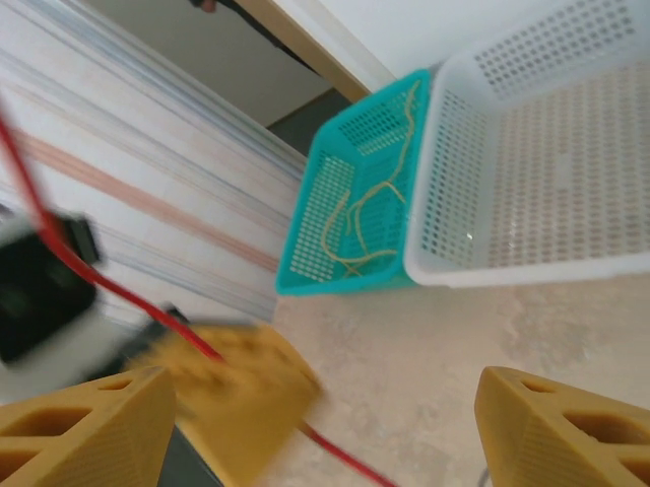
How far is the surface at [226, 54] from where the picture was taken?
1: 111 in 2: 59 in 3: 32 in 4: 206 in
1: 111 in
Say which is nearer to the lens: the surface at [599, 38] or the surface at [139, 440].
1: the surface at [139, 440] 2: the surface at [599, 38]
1: the surface at [139, 440]
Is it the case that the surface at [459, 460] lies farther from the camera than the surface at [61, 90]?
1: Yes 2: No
2: No
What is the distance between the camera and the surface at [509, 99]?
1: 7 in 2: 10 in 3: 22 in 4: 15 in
3: 22 in
